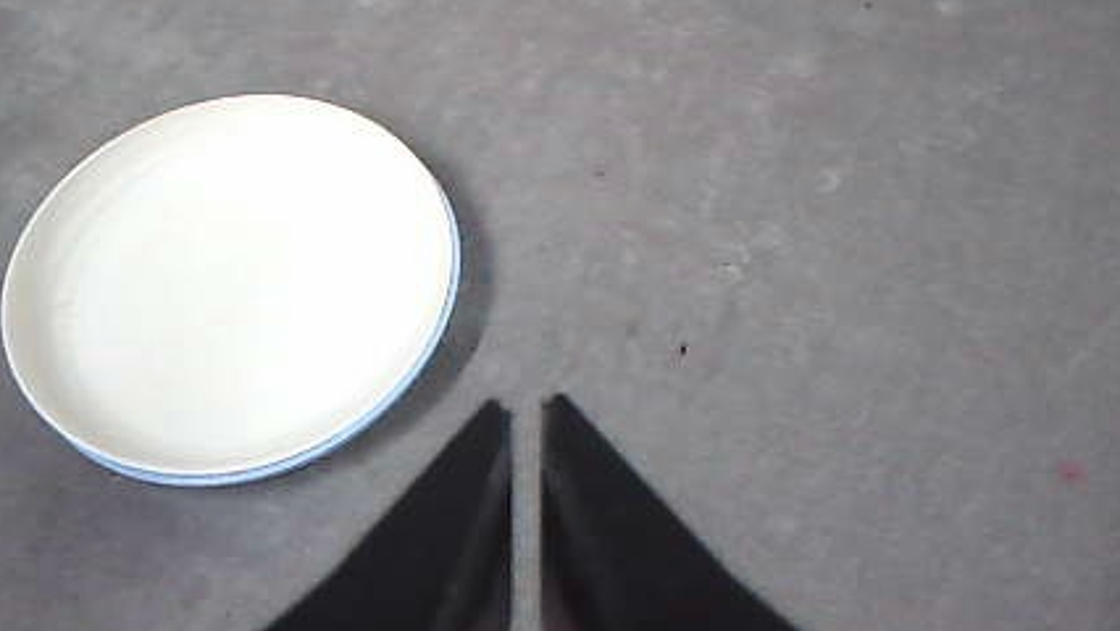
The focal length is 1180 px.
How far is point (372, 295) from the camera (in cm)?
54.4
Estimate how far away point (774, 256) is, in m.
0.55
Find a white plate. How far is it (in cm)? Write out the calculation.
Location: (230, 280)
Opposite edges: (73, 445), (387, 131)
Size in the image = √((387 − 73)² + (445 − 131)²) = 444 px
Physical size ≈ 19.8 cm
Distance = focal length × physical size / size in the image = 1180 × 19.8 / 444 = 52.6 cm
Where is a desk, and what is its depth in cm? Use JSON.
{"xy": [842, 53], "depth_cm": 62.2}
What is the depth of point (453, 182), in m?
0.60
